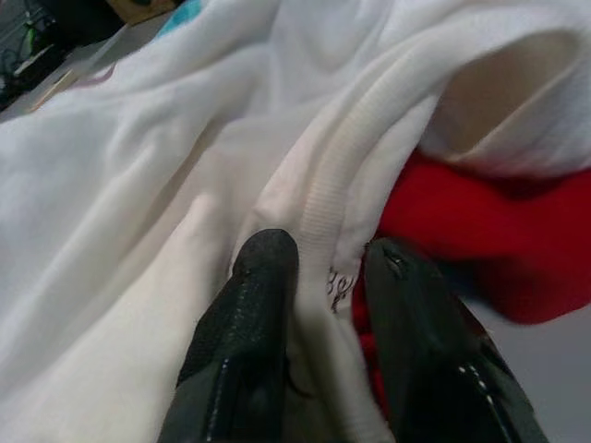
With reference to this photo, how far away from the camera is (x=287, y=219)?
0.345 ft

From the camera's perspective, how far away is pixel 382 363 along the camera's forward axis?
0.258 feet

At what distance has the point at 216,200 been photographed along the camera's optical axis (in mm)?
118

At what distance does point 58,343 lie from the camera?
3.72 inches

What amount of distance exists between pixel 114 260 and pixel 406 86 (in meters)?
0.095

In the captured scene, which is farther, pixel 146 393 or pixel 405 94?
pixel 405 94

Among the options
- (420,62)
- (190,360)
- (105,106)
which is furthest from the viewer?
(105,106)

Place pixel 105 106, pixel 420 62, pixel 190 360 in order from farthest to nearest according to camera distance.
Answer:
pixel 105 106, pixel 420 62, pixel 190 360

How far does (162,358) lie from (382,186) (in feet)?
0.234

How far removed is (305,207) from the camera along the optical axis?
0.343 ft

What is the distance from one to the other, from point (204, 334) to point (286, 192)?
0.052 metres

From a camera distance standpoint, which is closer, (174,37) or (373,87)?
(373,87)

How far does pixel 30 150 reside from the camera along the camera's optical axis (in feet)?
0.372

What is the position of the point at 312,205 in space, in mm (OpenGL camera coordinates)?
(5, 4, -104)

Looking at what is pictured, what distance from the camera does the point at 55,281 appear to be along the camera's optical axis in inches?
3.92

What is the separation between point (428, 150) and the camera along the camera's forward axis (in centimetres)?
11.3

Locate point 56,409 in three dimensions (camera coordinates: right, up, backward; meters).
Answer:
(-0.053, -0.042, -0.081)

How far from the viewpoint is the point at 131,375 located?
0.081m

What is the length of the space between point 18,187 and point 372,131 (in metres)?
0.104

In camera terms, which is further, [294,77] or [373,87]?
[294,77]

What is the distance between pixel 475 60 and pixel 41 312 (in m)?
0.125

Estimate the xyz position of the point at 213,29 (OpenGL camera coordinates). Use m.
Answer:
(-0.031, 0.072, -0.138)

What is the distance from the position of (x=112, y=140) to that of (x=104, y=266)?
0.042m
